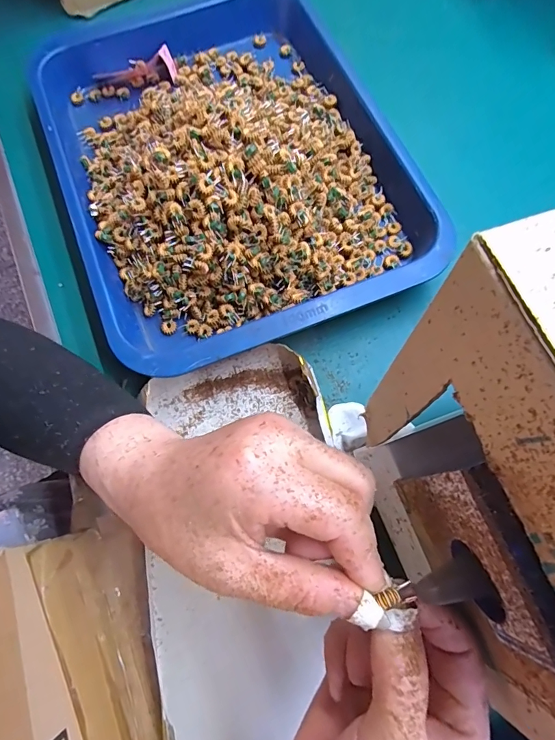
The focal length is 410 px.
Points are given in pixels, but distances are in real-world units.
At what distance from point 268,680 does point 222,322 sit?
26.4 centimetres

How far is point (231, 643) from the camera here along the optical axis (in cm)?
26.6

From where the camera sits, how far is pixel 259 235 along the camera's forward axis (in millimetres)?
317

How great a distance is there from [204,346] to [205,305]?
58 mm

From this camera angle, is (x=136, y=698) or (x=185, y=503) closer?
(x=185, y=503)

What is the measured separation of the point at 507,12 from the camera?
1.660ft

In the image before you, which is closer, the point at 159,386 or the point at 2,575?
the point at 2,575

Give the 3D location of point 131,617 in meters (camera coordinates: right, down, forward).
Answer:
(-0.103, 0.174, 0.271)

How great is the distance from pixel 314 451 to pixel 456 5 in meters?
0.596

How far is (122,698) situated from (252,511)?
20.4 centimetres

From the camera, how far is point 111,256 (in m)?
0.355

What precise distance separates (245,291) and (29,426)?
186 millimetres

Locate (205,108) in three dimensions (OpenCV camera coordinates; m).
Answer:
(-0.057, -0.202, 0.327)

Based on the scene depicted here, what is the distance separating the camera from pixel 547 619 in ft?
0.405

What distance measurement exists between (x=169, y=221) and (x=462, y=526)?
0.283m

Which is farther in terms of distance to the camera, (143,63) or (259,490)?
(143,63)

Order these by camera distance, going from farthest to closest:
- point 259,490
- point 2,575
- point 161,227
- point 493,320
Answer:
point 161,227 > point 2,575 > point 259,490 > point 493,320

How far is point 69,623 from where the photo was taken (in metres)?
0.225

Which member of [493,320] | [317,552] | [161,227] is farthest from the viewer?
[161,227]

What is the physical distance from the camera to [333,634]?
204 mm

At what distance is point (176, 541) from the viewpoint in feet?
0.537

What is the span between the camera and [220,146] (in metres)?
0.316

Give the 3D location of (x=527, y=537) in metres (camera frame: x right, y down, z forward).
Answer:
(0.080, 0.054, 0.130)
